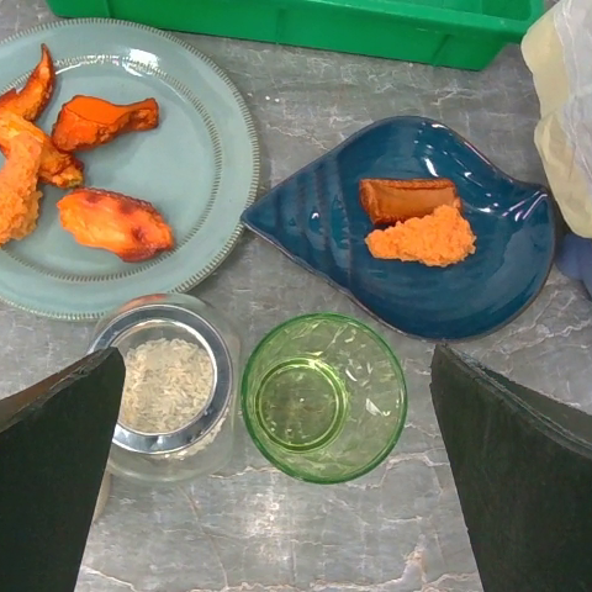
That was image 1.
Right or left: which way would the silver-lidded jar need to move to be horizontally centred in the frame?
right

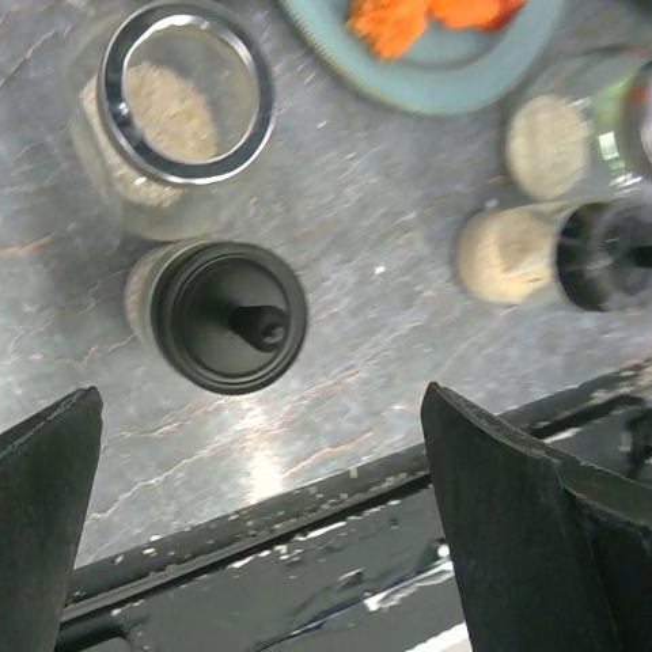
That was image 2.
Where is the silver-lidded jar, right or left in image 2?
left

